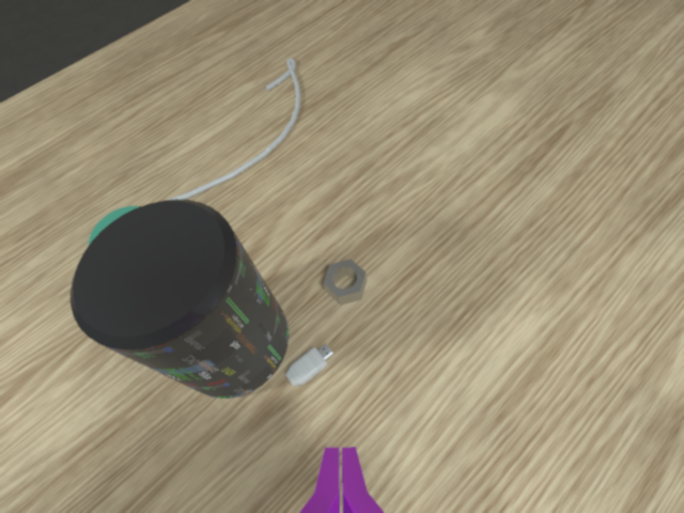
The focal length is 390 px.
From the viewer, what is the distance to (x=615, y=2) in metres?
0.404

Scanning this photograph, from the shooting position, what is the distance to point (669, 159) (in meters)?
0.299

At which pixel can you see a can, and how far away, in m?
(181, 299), 0.157 m

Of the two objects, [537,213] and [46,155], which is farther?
[46,155]

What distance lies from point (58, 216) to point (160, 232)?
0.755ft

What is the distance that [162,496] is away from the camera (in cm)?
22.2

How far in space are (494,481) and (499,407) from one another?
38mm

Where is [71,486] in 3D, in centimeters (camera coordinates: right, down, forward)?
(-15.8, 13.4, 22.9)

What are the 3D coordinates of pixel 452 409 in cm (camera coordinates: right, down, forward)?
(6.4, 8.9, 22.8)

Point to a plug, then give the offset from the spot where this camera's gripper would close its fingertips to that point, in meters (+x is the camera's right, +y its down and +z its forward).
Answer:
(308,366), offset (-0.020, -0.004, 0.117)

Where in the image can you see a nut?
[342, 271]

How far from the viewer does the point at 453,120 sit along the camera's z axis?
0.344 meters

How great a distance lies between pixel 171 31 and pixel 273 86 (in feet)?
0.599

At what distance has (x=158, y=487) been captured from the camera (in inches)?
8.82

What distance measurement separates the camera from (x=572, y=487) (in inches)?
8.01

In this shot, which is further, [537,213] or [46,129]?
[46,129]

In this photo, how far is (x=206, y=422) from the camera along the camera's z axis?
23.9cm

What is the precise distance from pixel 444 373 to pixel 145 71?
0.435 m

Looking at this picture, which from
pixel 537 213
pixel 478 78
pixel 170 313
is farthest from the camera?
pixel 478 78

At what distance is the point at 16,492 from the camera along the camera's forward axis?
0.757ft
